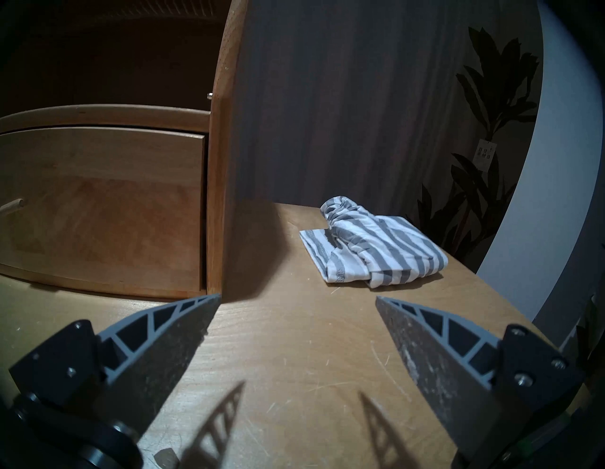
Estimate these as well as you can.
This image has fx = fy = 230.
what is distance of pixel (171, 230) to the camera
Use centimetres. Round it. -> 18 centimetres
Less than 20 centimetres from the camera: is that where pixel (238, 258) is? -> No
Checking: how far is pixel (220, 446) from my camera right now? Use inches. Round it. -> 5 inches
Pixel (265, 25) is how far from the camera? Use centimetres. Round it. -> 79 centimetres
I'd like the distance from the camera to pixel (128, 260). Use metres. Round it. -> 0.18 metres
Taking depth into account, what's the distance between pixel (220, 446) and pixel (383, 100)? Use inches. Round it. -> 47 inches
